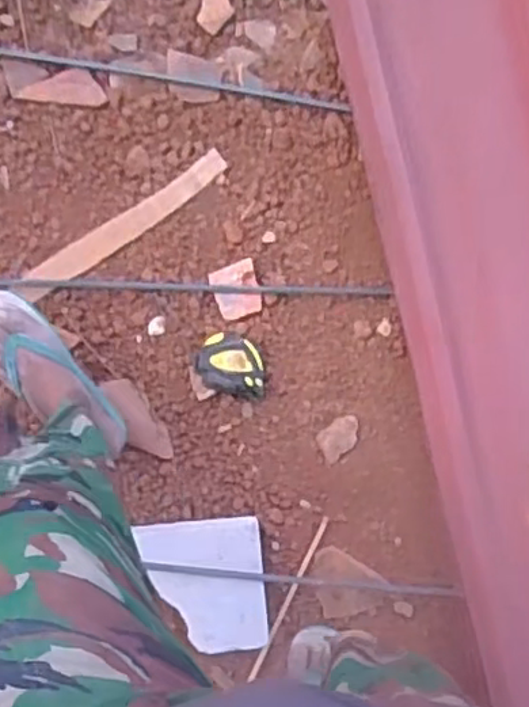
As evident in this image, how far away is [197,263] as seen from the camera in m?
1.324

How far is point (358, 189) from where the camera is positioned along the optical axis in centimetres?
134.2

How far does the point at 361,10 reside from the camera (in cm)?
124.9

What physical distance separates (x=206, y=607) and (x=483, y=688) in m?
0.453

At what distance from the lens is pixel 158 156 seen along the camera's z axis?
1346 millimetres

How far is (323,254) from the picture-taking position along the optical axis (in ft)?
4.385

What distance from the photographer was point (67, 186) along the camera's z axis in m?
1.346

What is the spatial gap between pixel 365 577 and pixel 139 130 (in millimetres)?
788

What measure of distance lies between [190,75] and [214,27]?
83 mm

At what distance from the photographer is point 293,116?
1.357 m

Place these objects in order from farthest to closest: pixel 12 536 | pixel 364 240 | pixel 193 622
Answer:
pixel 364 240
pixel 193 622
pixel 12 536

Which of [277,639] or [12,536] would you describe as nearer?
[12,536]

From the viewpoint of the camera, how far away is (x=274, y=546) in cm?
127.5

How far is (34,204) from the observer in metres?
1.343

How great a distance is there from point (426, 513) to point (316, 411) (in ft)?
0.802

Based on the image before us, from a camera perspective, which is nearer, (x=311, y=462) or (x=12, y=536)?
(x=12, y=536)

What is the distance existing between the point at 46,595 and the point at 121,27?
103.5 centimetres

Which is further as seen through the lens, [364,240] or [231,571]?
[364,240]

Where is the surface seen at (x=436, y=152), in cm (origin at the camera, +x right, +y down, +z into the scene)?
(26.1, -29.4, 132.3)

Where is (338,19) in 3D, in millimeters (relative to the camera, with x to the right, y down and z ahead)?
(104, -461, 1271)

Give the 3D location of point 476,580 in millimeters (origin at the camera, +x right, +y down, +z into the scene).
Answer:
(326, 347, 1201)

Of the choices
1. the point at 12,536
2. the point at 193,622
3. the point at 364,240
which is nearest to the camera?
the point at 12,536

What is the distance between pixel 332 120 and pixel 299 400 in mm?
436
